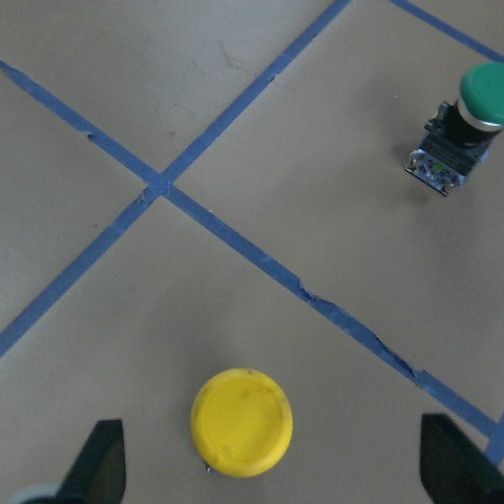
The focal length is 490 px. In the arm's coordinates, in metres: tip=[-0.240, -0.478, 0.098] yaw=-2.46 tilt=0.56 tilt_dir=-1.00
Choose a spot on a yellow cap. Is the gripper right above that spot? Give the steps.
Yellow cap: pixel (242, 414)
Spot straight below the gripper: (262, 433)
Gap right in the picture ≈ -0.007 m
Gap up in the picture ≈ 0.007 m
Picture right, in the arm's axes = (cos(yaw), sin(yaw)) = (cos(-2.46), sin(-2.46)) = (-0.777, -0.630)
Picture up, in the arm's axes = (-sin(yaw), cos(yaw)) = (0.630, -0.777)
Move = gap right · picture right + gap up · picture up = -0.007 · (-0.777, -0.630) + 0.007 · (0.630, -0.777) = (0.010, -0.001) m
Goal = tip + move = (-0.240, -0.478) + (0.010, -0.001) = (-0.230, -0.479) m
Distance to move = √(0.010² + (-0.001)²) = 0.010 m
Lined up (within 0.02 m)? 0.010 < 0.02, so yes
